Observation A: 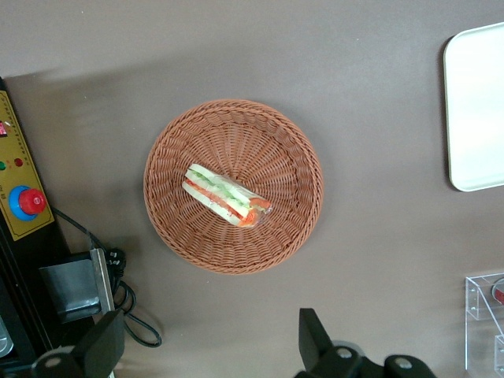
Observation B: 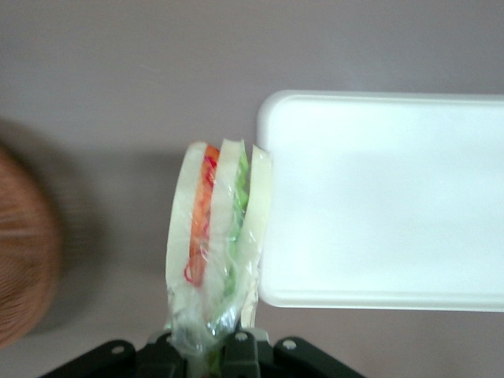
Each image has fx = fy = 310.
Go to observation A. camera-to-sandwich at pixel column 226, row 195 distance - 453mm.
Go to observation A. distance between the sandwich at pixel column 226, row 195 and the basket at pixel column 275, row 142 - 140mm.
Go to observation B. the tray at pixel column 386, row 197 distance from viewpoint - 376mm.
